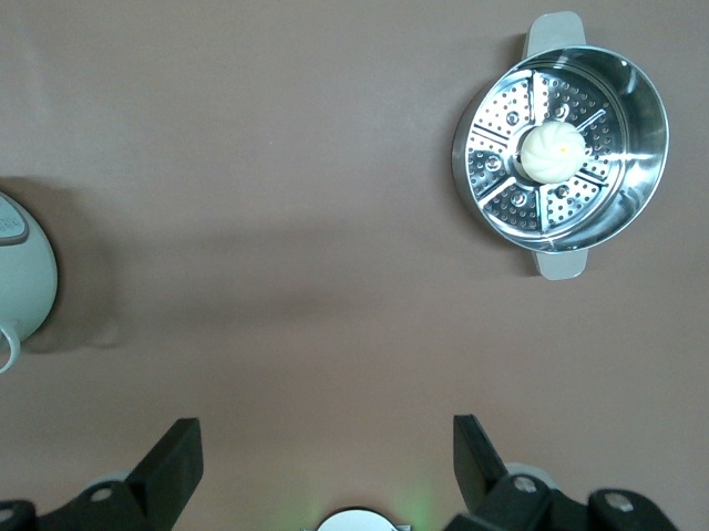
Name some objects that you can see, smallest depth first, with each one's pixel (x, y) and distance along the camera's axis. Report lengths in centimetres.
- metal steamer pot: [565, 149]; 52.4 cm
- white ball: [553, 152]; 52.7 cm

